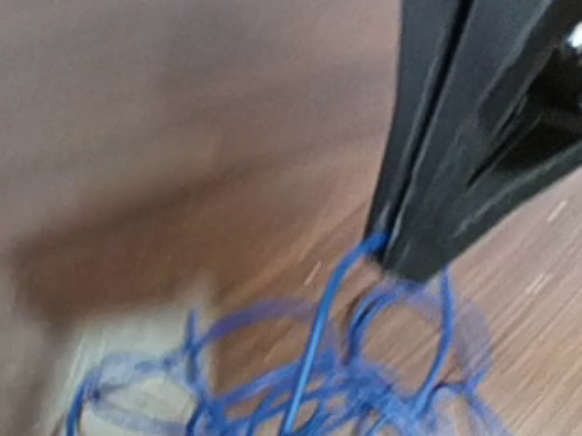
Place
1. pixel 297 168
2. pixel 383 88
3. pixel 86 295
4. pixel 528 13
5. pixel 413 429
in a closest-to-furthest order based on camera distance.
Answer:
pixel 528 13, pixel 86 295, pixel 413 429, pixel 297 168, pixel 383 88

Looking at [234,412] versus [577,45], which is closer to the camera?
[577,45]

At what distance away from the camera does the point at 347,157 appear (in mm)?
272

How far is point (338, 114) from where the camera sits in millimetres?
281

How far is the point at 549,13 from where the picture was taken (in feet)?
0.355

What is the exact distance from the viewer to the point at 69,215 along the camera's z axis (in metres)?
0.213

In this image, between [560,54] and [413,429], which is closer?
[560,54]

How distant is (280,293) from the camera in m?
0.230

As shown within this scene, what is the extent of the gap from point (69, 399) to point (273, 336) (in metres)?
0.074

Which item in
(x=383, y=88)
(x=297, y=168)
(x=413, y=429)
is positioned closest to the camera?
(x=413, y=429)

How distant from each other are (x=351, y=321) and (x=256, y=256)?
0.144 feet

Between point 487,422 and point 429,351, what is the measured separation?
3.9 cm

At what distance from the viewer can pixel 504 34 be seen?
11.4 cm

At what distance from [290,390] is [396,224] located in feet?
0.347

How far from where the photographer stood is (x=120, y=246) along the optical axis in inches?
8.46

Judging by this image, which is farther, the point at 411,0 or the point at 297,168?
the point at 297,168

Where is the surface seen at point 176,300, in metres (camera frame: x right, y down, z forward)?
(-0.039, 0.029, 0.214)

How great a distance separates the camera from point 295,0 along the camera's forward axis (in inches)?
12.14

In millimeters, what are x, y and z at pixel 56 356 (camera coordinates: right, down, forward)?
(-74, 46, 189)

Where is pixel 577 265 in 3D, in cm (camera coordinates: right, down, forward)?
(14.5, 2.6, 29.6)

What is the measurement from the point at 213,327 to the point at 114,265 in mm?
40

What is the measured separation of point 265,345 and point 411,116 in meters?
0.117

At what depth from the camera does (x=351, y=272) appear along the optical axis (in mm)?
245
